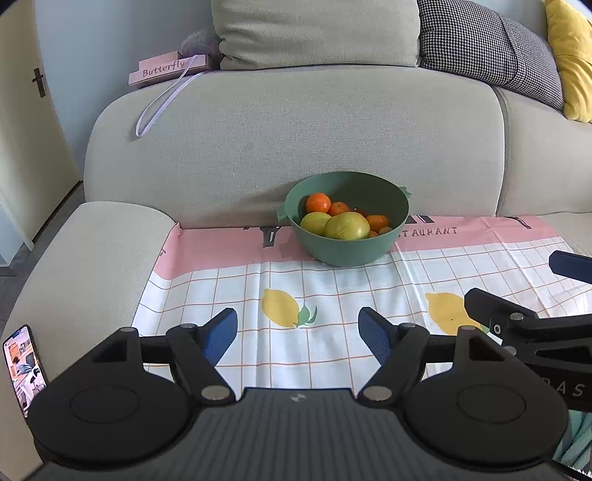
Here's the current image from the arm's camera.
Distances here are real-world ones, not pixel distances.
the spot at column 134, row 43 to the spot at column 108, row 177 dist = 383 mm.
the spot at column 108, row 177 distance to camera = 487 mm.
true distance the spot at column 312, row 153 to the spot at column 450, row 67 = 396 mm.
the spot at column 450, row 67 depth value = 456 mm.
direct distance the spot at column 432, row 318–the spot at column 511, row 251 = 256 mm.
